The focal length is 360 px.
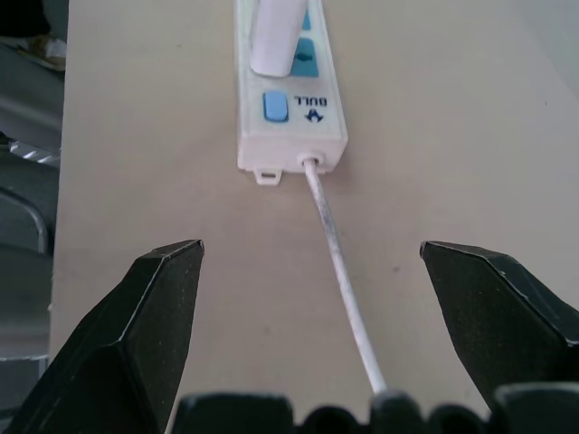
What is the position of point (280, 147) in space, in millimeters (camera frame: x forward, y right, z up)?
(188, -2, 36)

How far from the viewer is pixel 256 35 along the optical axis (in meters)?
0.179

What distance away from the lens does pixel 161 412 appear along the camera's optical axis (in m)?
0.069

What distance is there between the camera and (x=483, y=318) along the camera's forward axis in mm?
75

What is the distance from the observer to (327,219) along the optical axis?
0.184 m

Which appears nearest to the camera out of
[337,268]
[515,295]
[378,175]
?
[515,295]

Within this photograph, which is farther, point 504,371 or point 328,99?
point 328,99

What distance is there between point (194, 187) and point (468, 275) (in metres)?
0.154

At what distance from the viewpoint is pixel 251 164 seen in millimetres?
196

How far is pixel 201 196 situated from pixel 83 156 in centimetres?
6.7

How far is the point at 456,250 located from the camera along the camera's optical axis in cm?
8.7

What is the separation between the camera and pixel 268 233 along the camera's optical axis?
0.197 metres

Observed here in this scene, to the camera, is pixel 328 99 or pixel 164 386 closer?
pixel 164 386

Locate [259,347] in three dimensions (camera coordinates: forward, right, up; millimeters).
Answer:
(159, -12, -59)

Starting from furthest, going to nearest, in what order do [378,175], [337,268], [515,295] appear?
[378,175], [337,268], [515,295]

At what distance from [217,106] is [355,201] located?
4.19 inches

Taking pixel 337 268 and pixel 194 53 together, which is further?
pixel 194 53

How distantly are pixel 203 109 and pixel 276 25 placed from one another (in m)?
0.075

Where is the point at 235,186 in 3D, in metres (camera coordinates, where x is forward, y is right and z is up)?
(0.207, -0.028, 0.017)

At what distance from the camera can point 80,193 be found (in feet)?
0.605

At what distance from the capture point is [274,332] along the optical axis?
0.164 meters

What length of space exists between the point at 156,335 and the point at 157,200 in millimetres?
134

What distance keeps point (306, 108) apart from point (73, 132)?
131mm
